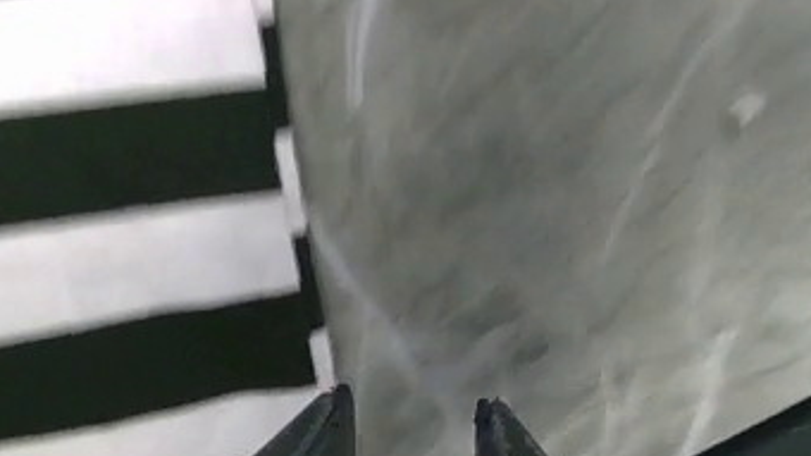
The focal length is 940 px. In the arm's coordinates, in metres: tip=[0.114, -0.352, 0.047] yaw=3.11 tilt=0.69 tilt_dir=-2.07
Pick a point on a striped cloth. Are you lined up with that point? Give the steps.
Striped cloth: pixel (5, 302)
Going straight down, the gripper lands at: (355, 348)
Offset right in the image ≈ -0.062 m
Offset up in the image ≈ 0.015 m
Image right, in the arm's axes = (cos(yaw), sin(yaw)) = (cos(3.11), sin(3.11)) = (-1.000, 0.032)
Image up, in the arm's axes = (-sin(yaw), cos(yaw)) = (-0.032, -1.000)
Move = offset right · image right + offset up · image up = -0.062 · (-1.000, 0.032) + 0.015 · (-0.032, -1.000) = (0.062, -0.017) m
Target = tip + move = (0.114, -0.352) + (0.062, -0.017) = (0.176, -0.369) m
Distance to move = √(0.062² + (-0.017)²) = 0.064 m
Lined up (within 0.02 m)? 0.064 ≥ 0.02, so no
